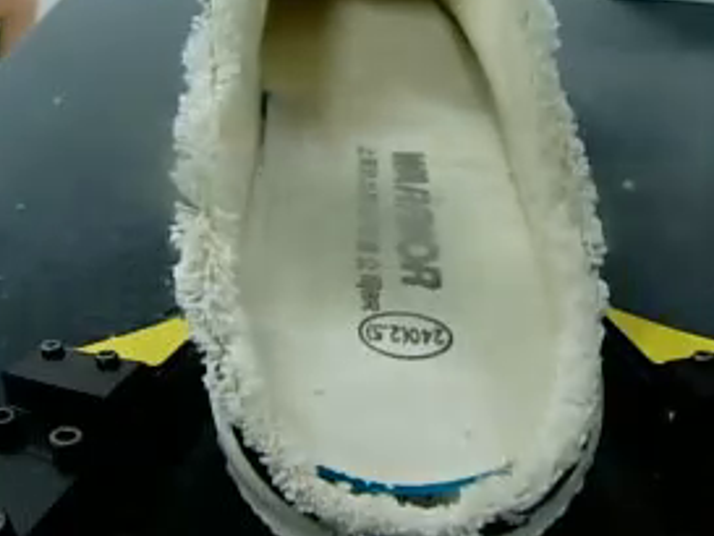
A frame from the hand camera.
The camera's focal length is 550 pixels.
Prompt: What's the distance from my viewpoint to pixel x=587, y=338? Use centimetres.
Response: 8.8 centimetres.

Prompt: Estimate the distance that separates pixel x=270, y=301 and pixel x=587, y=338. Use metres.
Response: 0.058 metres.

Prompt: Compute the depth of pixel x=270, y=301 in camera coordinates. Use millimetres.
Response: 106 millimetres.

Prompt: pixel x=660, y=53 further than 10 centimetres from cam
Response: Yes.

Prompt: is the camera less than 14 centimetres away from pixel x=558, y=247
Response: Yes.

